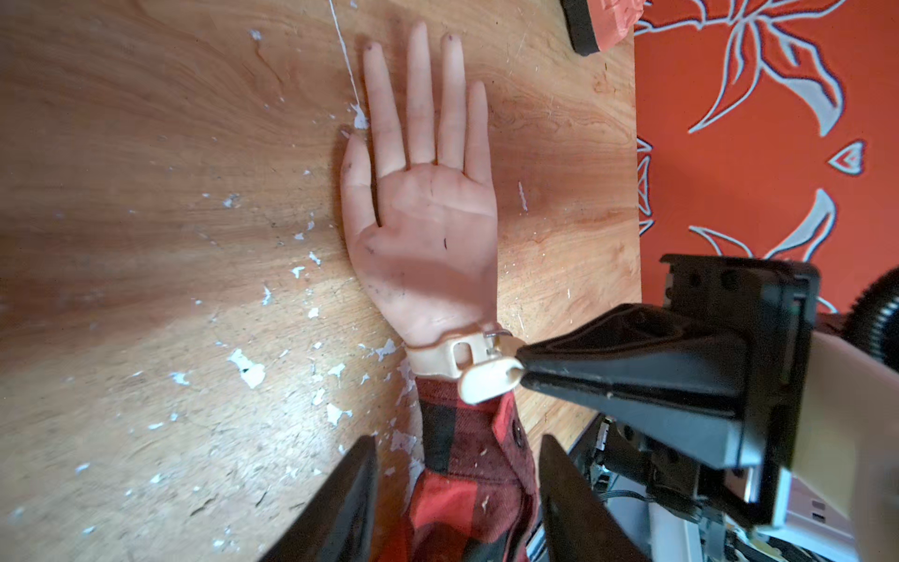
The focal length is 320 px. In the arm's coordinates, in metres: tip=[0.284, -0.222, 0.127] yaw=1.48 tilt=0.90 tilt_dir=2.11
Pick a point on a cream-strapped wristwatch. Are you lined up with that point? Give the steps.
Cream-strapped wristwatch: at (453, 357)
Going straight down, the gripper lands at: (312, 373)
Error right in the image ≈ 0.050 m
Error up in the image ≈ 0.010 m
Image right, in the arm's axes = (cos(yaw), sin(yaw)) = (cos(1.48), sin(1.48)) = (0.091, 0.996)
Image up, in the arm's axes = (-sin(yaw), cos(yaw)) = (-0.996, 0.091)
Move = error right × image right + error up × image up = 0.050 × (0.091, 0.996) + 0.010 × (-0.996, 0.091) = (-0.005, 0.051) m
Target = tip + move = (0.284, -0.222) + (-0.005, 0.051) = (0.279, -0.171) m
Distance to move = √((-0.005)² + 0.051²) = 0.051 m
Lined up (within 0.02 m)? 0.051 ≥ 0.02, so no
